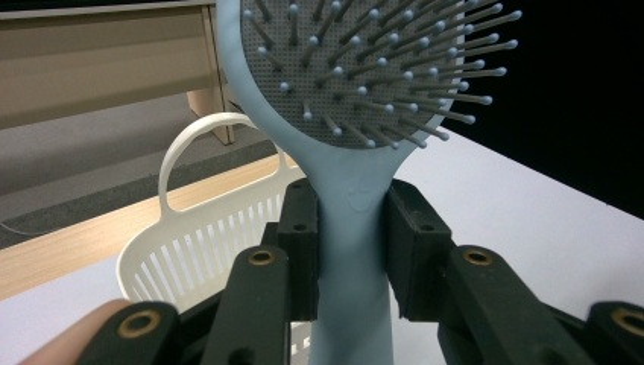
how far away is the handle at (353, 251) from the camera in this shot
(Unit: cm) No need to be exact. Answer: 9 cm.
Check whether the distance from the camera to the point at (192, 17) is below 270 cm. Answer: Yep.
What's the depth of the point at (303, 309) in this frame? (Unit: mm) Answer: 76 mm.
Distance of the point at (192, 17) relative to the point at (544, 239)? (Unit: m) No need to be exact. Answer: 1.55 m.
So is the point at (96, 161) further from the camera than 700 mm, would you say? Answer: Yep.
